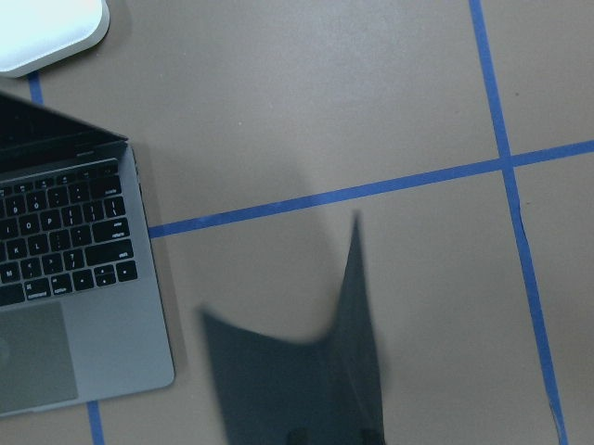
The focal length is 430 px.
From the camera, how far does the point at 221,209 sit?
1.227ft

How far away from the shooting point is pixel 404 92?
37.2 centimetres

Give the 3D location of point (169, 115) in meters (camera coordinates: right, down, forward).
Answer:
(-0.113, -0.093, 0.378)

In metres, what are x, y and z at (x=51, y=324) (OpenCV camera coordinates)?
(-0.211, 0.090, 0.367)

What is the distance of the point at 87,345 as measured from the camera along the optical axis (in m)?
0.37

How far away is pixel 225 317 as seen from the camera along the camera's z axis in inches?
14.61

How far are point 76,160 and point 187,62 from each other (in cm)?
13.0

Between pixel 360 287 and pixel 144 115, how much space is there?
0.796 feet

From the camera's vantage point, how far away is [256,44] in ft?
1.24

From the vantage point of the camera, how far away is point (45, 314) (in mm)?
367

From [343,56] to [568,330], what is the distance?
0.30 meters

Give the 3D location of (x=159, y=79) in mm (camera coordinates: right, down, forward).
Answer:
(-122, -126, 379)

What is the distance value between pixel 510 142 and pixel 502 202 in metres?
0.05

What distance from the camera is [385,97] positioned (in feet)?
1.22

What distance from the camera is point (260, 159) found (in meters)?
0.37

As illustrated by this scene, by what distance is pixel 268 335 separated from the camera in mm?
370

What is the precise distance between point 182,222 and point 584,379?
14.53 inches
